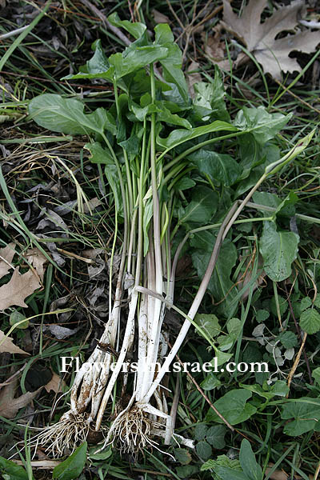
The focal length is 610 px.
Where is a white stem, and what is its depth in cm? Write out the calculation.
Pixel: (121, 357)
Endpoints: (97, 429), (137, 293)
Size in pixels = √((137 - 97)² + (429 - 293)²) = 142 px
True size ≈ 16.8 cm
Depth = focal length × true size / size in pixels = 610 × 16.8 / 142 = 72.2 cm
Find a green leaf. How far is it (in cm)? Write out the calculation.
Pixel: (69, 115)
Endpoints: (29, 106), (115, 126)
Size in pixels = √((115 - 29)² + (126 - 106)²) = 88 px
True size ≈ 11.0 cm
Depth = focal length × true size / size in pixels = 610 × 11.0 / 88 = 76.2 cm
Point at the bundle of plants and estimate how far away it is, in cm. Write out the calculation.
Pixel: (154, 219)
Endpoints: (122, 446), (170, 30)
Size in pixels = √((170 - 122)² + (446 - 30)²) = 419 px
True size ≈ 50.8 cm
Depth = focal length × true size / size in pixels = 610 × 50.8 / 419 = 74.0 cm
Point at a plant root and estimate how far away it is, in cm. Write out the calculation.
Pixel: (63, 434)
Endpoints: (35, 449), (88, 421)
Size in pixels = √((88 - 35)² + (449 - 421)²) = 60 px
True size ≈ 6.9 cm
Depth = focal length × true size / size in pixels = 610 × 6.9 / 60 = 70.2 cm
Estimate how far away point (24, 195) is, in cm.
79.0
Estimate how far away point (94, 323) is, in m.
0.76
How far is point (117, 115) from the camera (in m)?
0.77
